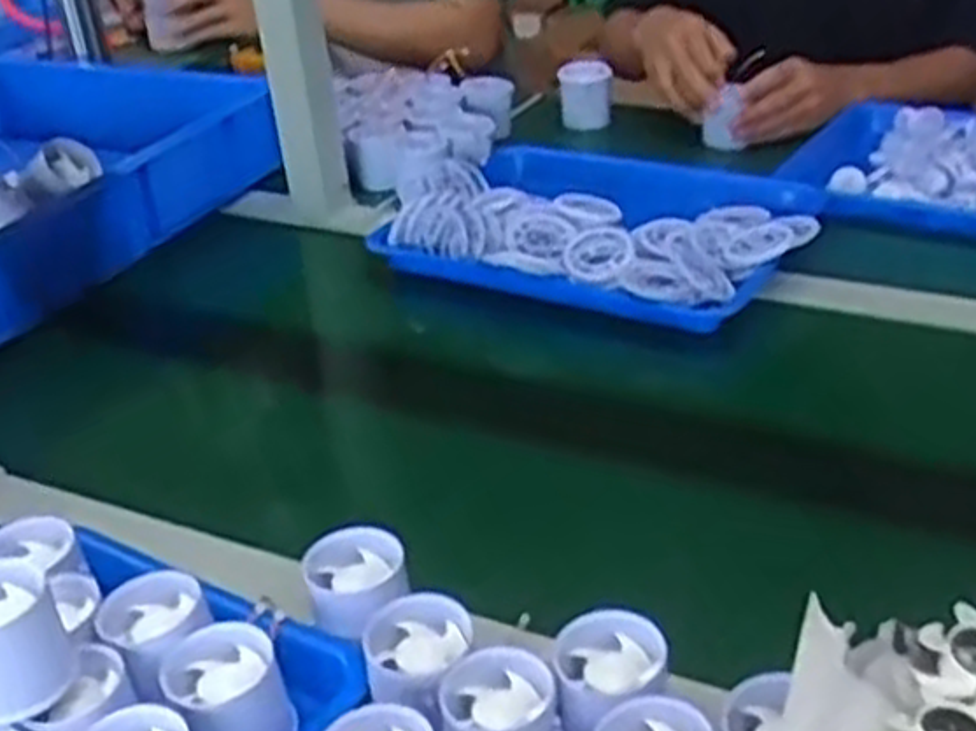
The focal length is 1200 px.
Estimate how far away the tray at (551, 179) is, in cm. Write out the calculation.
Endpoints: (374, 231), (765, 286)
Actual span ~ 33.5 cm
Apparent span = sqrt((765 - 374)**2 + (286 - 231)**2) = 395 px
Depth = focal length * actual span / apparent span = 1200 * 33.5 / 395 = 101.8 cm
